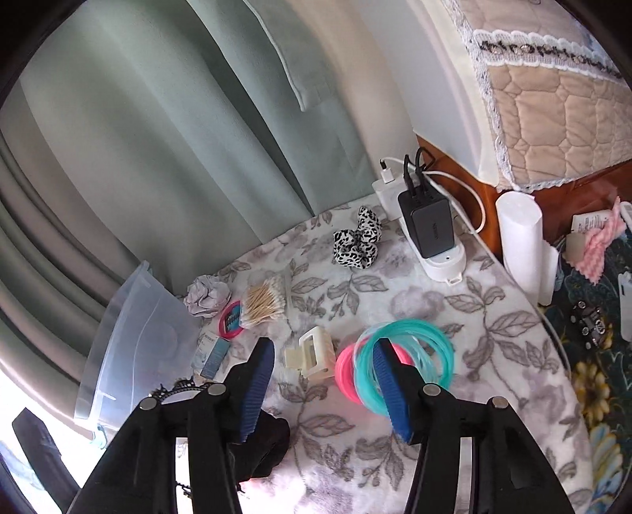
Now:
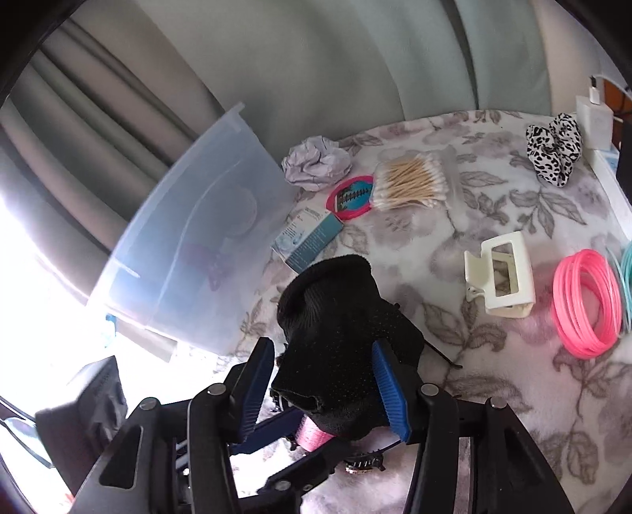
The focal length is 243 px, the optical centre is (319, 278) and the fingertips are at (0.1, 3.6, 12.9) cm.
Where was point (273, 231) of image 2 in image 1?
[191, 350]
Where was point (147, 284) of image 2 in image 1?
[121, 403]
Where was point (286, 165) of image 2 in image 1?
[187, 304]
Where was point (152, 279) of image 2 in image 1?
[123, 399]
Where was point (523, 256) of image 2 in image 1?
[318, 341]
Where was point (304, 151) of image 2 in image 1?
[196, 291]
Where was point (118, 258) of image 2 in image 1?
[101, 390]
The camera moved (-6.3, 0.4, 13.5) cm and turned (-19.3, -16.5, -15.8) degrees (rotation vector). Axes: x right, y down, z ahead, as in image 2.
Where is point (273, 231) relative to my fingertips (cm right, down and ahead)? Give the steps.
Same point in image 1: (191, 350)
Lens distortion: too large to triangulate
Depth by eye ≈ 30.9 cm
Right of the camera ≈ -6.1 cm
Down from the camera ≈ -6.2 cm
From the fingertips = (right, down, depth) − fingertips = (-6.1, -6.2, 30.9) − (0.1, 3.6, 12.9) = (-6.2, -9.8, 18.0) cm
Between the fingers? no
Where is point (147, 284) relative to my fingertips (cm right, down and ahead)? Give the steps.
Same point in image 1: (121, 403)
Lens distortion: too large to triangulate
Depth by eye ≈ 17.0 cm
Right of the camera ≈ -14.7 cm
Down from the camera ≈ 0.5 cm
From the fingertips = (right, down, depth) − fingertips = (-14.7, 0.5, 17.0) − (0.1, 3.6, 12.9) = (-14.8, -3.1, 4.1) cm
Between the fingers? no
